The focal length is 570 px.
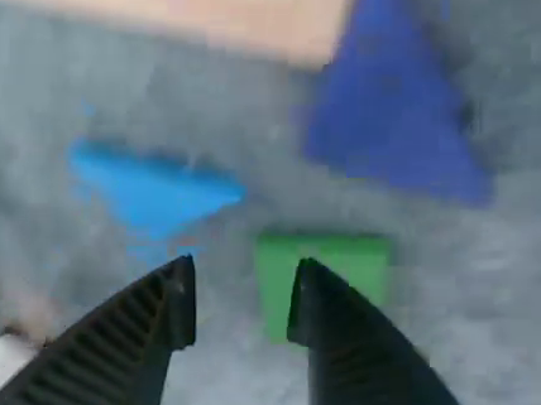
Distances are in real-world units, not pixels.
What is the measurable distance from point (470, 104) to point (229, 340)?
104 millimetres

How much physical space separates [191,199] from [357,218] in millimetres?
44

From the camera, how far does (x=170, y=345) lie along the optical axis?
4.49 inches

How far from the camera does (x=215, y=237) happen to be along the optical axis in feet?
0.540

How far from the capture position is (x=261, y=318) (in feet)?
0.593

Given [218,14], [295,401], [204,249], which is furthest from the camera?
[295,401]

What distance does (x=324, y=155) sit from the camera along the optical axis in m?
0.139

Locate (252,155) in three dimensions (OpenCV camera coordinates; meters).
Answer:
(-0.005, -0.012, 0.148)

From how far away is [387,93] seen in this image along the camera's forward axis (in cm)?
12.8

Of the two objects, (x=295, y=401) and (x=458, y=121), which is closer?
(x=458, y=121)

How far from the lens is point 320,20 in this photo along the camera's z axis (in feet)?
0.394

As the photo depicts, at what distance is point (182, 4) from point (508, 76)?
0.239 feet

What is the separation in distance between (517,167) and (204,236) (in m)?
0.083

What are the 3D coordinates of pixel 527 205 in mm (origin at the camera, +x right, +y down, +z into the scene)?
(63, 0, 148)

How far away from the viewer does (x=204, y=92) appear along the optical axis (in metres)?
0.139

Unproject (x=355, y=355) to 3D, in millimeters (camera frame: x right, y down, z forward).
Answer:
(14, 26, 99)

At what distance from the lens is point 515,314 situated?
0.169 meters

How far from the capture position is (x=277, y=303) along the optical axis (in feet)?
0.570

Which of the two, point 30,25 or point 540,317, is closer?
point 30,25

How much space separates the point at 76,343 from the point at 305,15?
0.078 m

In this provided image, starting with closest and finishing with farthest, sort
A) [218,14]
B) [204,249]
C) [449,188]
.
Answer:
[218,14]
[449,188]
[204,249]

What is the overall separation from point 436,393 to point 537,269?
0.082 meters
